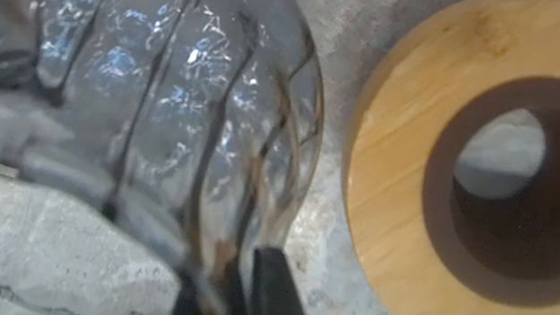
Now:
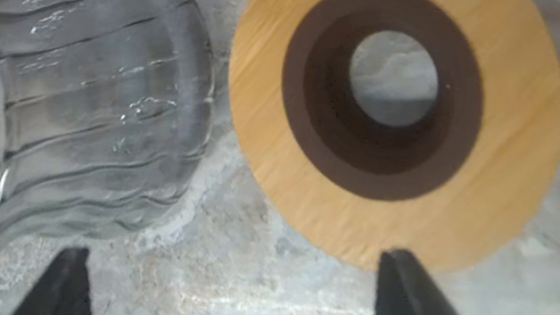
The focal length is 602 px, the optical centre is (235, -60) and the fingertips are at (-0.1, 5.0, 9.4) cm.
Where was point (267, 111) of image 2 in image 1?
[398, 191]
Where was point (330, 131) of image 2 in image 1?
[459, 219]
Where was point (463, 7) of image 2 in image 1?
out of view
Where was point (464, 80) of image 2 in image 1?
out of view
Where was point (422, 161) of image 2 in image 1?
out of view
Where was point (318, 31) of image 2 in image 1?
[480, 113]
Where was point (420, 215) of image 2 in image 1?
out of view
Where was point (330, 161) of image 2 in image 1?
[458, 255]
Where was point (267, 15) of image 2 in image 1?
[429, 83]
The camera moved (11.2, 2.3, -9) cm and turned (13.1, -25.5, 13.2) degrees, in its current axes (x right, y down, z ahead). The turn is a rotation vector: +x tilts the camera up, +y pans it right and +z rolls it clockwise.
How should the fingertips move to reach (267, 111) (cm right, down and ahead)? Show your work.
Same point in image 1: (398, 191)
Lens distortion: small
With the camera's turn undone = (398, 191) rotated by (-13.1, 25.5, -13.2) degrees = (926, 388)
Disparity in x = 926 - 267 = 659 px
Pixels from centre = 926 - 235 = 691 px
Depth = (focal length · move right - pixels from centre · move ahead) / disparity = (602 · 11.2 - 691 · (-9)) / 659 = (6742.4 - (-6219)) / 659 = 12961.4 / 659 = 19.7 cm
Right of the camera ≈ 1.1 cm
Down from the camera ≈ 5.3 cm
From the fingertips = (right, down, depth) - fingertips = (1.1, 5.3, 19.7) - (-0.1, 5.0, 9.4) = (1.2, 0.3, 10.3) cm
Between the fingers? no
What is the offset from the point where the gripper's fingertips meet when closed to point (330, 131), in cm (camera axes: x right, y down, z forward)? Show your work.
Same point in image 1: (459, 219)
Lens distortion: small
With the camera's turn undone = (459, 219) rotated by (-13.1, 25.5, -13.2) degrees = (1083, 443)
Disparity in x = 1083 - 330 = 753 px
Pixels from centre = 1083 - 235 = 848 px
Depth = (focal length · move right - pixels from centre · move ahead) / disparity = (602 · 11.2 - 848 · (-9)) / 753 = (6742.4 - (-7632)) / 753 = 14374.4 / 753 = 19.1 cm
Right of the camera ≈ 3.0 cm
Down from the camera ≈ 5.7 cm
From the fingertips = (right, down, depth) - fingertips = (3.0, 5.7, 19.1) - (-0.1, 5.0, 9.4) = (3.1, 0.7, 9.7) cm
Between the fingers? no
